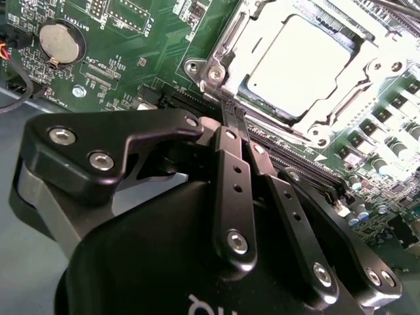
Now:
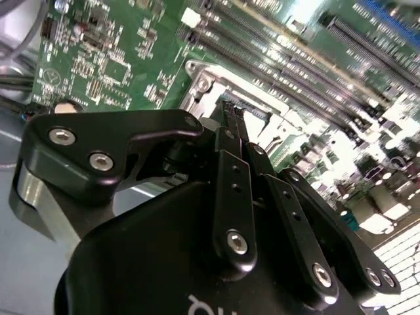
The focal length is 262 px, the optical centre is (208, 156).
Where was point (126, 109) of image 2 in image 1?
[145, 36]
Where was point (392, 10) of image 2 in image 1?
out of view
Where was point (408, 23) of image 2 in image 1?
out of view
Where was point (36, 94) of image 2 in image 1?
[12, 12]
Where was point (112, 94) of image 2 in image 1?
[125, 11]
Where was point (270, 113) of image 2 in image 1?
[361, 39]
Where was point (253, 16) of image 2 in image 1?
out of view
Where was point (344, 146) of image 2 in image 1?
out of view
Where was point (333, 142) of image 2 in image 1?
out of view
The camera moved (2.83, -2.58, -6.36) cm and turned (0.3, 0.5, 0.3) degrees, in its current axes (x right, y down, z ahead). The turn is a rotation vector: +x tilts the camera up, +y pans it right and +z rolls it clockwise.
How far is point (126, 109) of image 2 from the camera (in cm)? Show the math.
In image 1: (145, 36)
Lens distortion: small
With the camera's turn undone = (145, 36) rotated by (-0.3, -0.5, -0.3) degrees = (142, 38)
Parallax in y = 38 - 109 = -71 px
Pixels from centre = 38 - 156 = -118 px
Depth = (focal length * move down - pixels from centre * move ahead) / parallax = (262 * (-2.58) - (-118) * (-6.36)) / (-71) = (-675.96 - 750.48) / (-71) = -1426.44 / (-71) = 20.1 cm
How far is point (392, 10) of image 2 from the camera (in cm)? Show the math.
In image 1: out of view, so can't triangulate
Depth: about 13.8 cm
